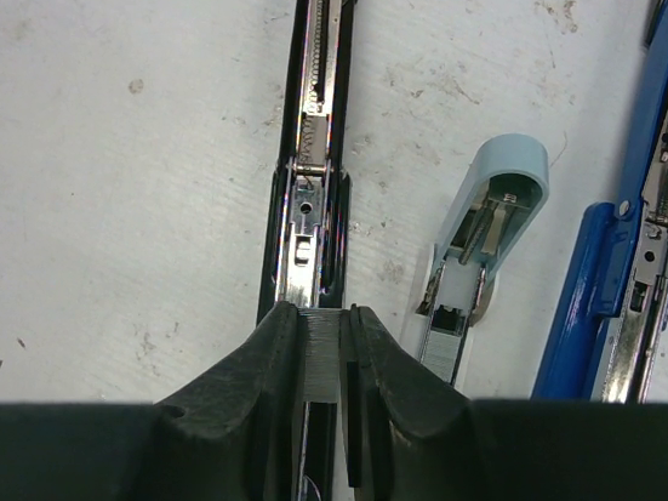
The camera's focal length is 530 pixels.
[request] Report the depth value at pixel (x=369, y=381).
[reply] The estimated depth of pixel (x=369, y=381) from the camera is 8.9 centimeters.
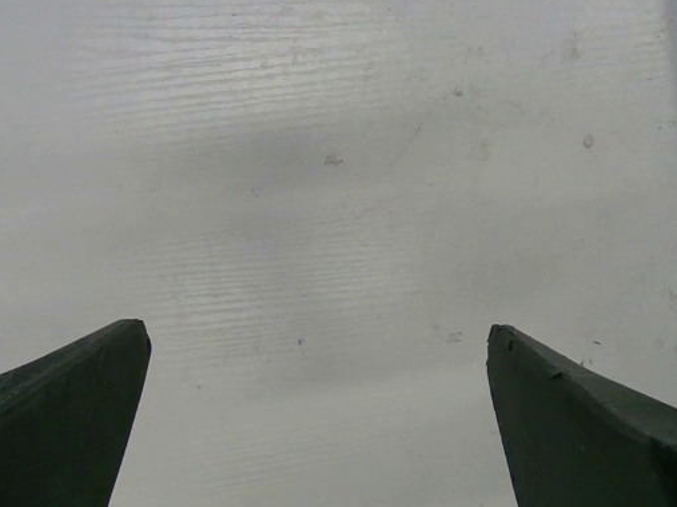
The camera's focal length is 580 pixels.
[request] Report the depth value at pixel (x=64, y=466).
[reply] The estimated depth of pixel (x=64, y=466) from the camera is 10.3 centimeters.
